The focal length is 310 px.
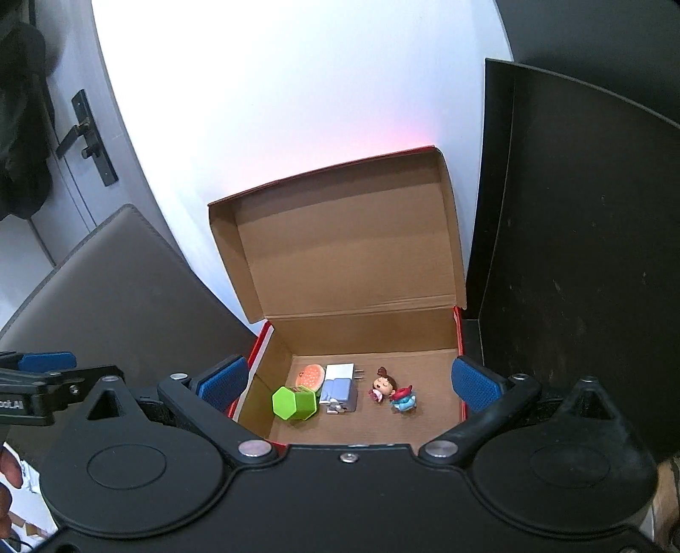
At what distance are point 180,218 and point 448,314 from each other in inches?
17.58

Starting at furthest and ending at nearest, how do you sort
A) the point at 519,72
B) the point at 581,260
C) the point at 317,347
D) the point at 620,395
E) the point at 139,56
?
1. the point at 317,347
2. the point at 139,56
3. the point at 519,72
4. the point at 581,260
5. the point at 620,395

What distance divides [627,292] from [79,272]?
503 mm

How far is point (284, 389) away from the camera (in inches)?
17.45

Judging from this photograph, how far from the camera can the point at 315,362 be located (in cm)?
53.9

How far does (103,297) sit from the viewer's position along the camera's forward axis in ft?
1.014

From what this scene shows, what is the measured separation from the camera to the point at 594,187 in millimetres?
154

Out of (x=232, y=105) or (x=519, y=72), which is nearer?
(x=519, y=72)

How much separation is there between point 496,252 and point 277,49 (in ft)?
1.234

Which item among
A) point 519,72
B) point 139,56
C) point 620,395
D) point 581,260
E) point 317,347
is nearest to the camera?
point 620,395

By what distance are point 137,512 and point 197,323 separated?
45.0cm

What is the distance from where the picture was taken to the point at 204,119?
352mm

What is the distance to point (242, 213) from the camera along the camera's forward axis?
433 mm

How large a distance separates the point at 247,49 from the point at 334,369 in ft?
1.541

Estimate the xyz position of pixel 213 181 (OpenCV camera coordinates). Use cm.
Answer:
(-20.7, -16.0, 41.9)

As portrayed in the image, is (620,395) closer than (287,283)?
Yes

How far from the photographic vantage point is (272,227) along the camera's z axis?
1.404 feet

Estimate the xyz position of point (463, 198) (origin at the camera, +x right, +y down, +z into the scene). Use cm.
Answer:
(13.7, -11.7, 38.3)

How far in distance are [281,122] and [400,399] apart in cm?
38.6

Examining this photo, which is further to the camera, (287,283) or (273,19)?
(287,283)

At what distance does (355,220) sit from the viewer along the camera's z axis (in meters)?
0.392

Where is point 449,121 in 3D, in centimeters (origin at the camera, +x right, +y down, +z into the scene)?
(10.7, -19.3, 32.2)

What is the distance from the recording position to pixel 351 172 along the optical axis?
364mm
